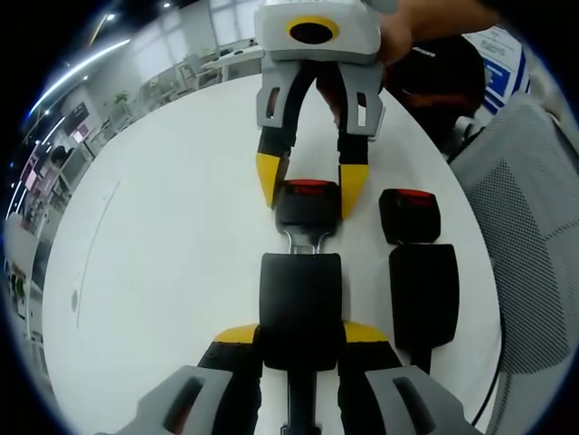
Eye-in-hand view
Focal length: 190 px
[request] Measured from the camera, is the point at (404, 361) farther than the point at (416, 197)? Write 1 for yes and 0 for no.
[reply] 0
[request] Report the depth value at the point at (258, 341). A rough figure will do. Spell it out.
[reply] three inches
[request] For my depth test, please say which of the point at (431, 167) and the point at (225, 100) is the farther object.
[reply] the point at (225, 100)
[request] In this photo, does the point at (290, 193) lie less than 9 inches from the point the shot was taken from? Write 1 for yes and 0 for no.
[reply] 1
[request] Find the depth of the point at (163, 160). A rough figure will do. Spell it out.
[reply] ten inches
